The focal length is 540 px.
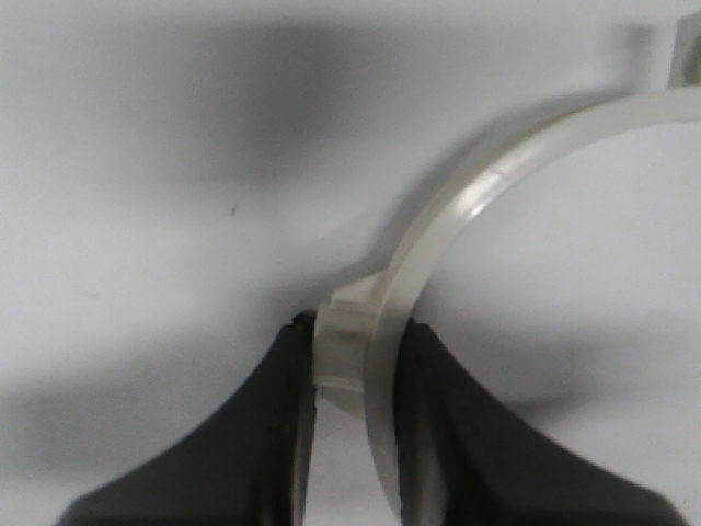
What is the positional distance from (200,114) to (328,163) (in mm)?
31

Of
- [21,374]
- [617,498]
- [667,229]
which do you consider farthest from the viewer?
[667,229]

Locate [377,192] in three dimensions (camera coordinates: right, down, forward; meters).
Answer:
(0.006, -0.012, 0.133)

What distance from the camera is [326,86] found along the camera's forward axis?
126 millimetres

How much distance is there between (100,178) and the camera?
4.63 inches

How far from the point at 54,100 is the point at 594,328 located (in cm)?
14.6

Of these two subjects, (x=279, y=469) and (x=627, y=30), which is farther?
(x=627, y=30)

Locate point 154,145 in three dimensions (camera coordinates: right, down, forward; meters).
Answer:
(-0.043, -0.021, 0.119)

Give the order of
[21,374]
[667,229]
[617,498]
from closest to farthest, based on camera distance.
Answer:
[617,498] < [21,374] < [667,229]

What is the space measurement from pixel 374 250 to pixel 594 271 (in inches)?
2.40

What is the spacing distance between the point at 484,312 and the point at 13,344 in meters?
0.113

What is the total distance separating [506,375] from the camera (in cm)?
15.0

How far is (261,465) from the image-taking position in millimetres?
67

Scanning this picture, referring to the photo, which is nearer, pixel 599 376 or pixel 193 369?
pixel 193 369

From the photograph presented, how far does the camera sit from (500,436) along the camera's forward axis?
76 mm

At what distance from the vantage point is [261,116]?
0.405 feet

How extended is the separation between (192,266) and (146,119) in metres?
0.034

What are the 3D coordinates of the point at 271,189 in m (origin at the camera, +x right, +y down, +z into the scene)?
(-0.019, -0.012, 0.127)

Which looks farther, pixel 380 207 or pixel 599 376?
pixel 599 376

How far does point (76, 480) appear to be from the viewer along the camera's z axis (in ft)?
0.420

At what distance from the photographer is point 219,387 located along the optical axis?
13.2 cm

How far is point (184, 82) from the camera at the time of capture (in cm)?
11.8
